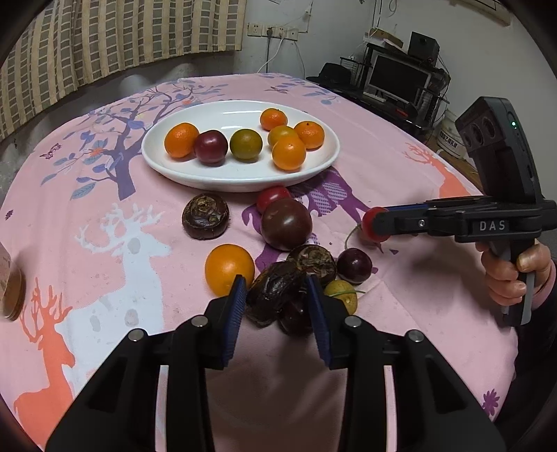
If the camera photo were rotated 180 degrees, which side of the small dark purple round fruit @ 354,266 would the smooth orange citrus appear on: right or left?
right
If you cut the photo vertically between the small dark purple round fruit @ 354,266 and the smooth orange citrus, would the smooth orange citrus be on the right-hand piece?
no
